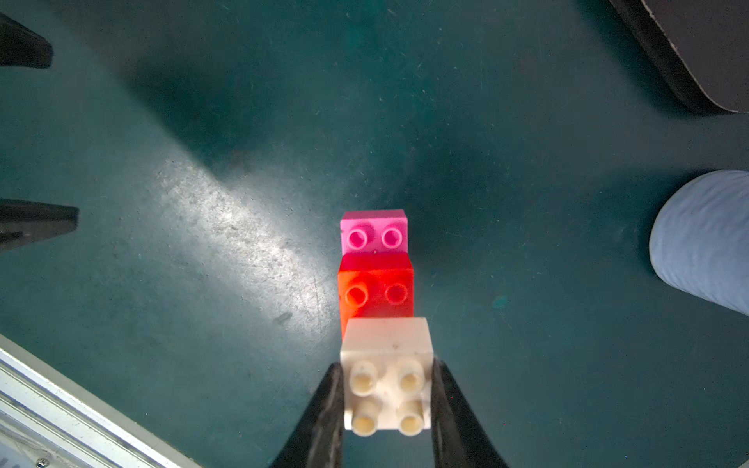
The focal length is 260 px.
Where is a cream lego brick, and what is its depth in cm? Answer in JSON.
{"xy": [386, 350], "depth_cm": 8.7}
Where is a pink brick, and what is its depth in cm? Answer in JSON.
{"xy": [373, 231], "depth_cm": 12.1}
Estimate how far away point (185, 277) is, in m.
0.231
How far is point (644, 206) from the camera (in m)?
0.231
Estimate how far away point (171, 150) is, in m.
0.207
